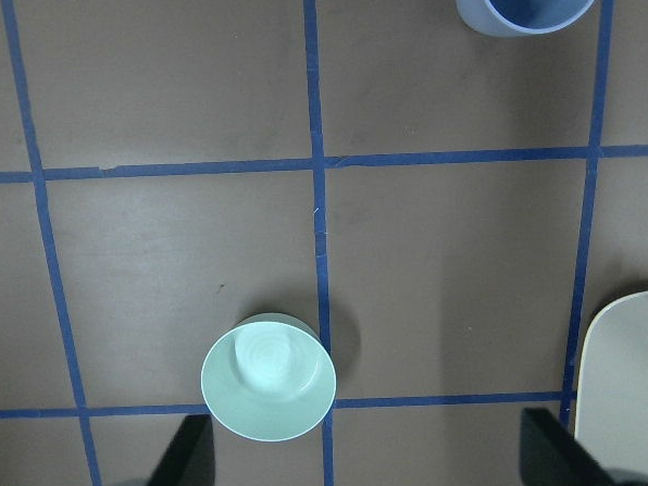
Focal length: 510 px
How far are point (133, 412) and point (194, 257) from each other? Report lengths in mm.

180mm.

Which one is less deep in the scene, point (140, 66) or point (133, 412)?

Point (140, 66).

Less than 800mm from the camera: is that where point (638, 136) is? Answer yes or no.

Yes.

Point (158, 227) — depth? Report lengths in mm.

454mm.

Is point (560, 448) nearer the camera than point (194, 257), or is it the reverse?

Point (560, 448).

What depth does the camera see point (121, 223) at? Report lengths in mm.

453mm.

